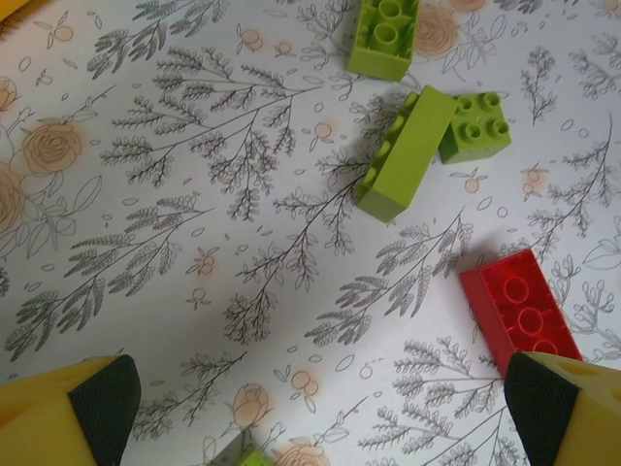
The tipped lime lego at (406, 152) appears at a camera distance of 17.8cm.
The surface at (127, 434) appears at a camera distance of 9.0cm.
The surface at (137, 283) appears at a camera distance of 18.1cm.
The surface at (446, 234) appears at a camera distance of 20.6cm.
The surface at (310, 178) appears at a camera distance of 20.3cm.
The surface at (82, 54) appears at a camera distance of 20.0cm.
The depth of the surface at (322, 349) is 18.6cm.
